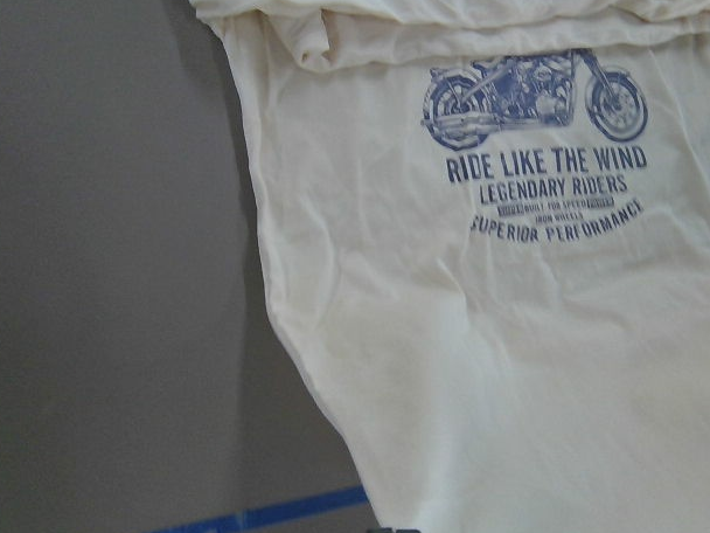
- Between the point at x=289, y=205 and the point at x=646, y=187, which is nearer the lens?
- the point at x=289, y=205
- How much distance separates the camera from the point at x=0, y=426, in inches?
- 11.4 inches
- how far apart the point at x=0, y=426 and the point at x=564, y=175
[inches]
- 14.9 inches
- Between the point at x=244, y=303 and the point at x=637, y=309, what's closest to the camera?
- the point at x=244, y=303
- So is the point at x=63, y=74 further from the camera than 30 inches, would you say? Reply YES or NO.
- NO
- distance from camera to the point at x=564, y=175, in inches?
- 15.0 inches
